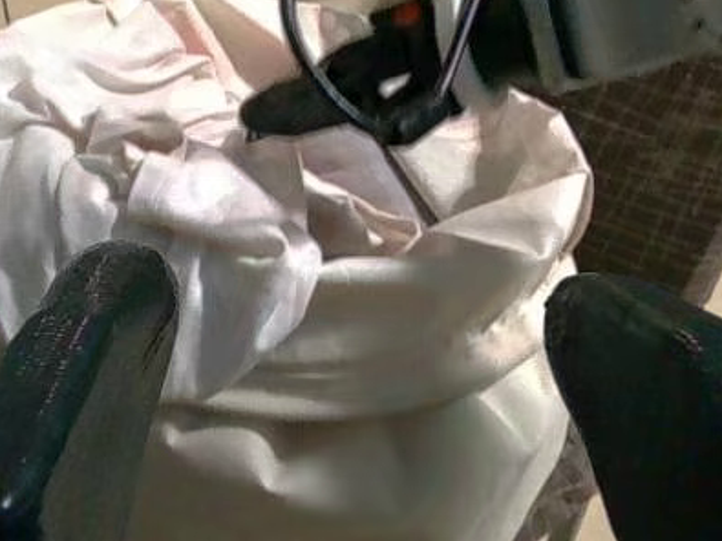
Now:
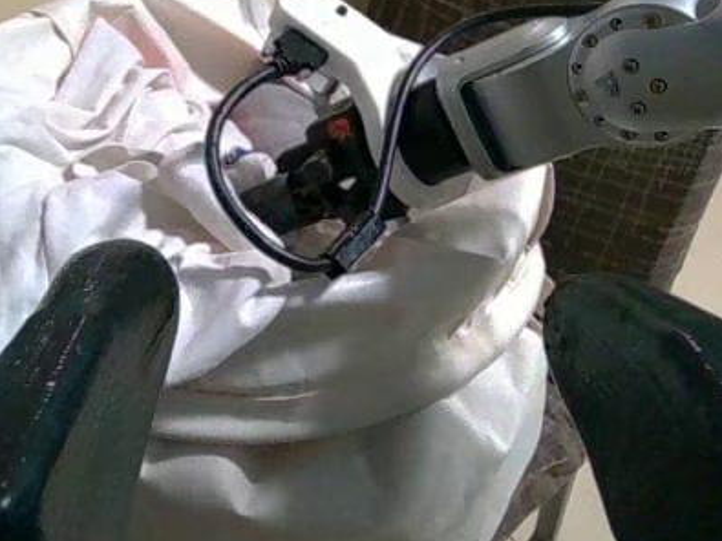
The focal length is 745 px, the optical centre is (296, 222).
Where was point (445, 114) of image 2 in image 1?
moved
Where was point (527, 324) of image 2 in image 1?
hidden
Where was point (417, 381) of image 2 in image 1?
[450, 371]
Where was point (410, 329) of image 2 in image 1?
[447, 318]
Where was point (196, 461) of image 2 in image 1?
[226, 434]
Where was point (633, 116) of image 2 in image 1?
moved
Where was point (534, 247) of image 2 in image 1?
[568, 257]
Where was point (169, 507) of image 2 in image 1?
[193, 482]
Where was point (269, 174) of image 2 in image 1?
moved
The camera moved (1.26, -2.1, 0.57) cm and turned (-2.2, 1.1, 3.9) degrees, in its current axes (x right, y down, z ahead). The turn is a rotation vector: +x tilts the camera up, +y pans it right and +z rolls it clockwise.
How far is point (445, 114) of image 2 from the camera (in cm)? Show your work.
Match in image 1: it moved, so can't triangulate
Depth ≈ 31.3 cm
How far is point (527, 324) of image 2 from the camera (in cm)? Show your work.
Match in image 1: hidden, so can't triangulate
Depth ≈ 36.7 cm
